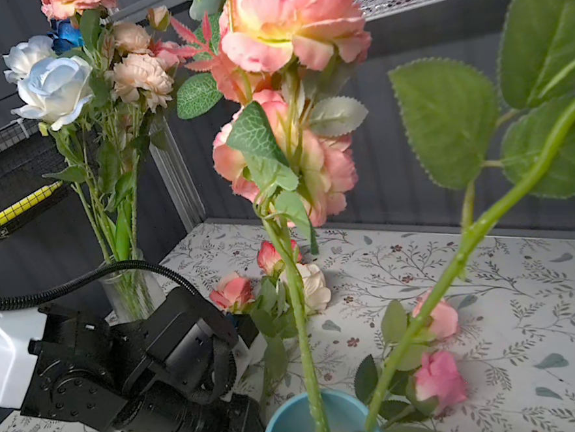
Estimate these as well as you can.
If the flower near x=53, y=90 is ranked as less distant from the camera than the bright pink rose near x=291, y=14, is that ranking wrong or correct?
wrong
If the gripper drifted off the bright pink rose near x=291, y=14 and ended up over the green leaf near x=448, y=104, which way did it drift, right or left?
right
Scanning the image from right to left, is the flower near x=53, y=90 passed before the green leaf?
no
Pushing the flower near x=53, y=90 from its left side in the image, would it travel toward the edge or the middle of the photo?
the middle
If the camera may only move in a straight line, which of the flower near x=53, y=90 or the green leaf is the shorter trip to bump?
the green leaf
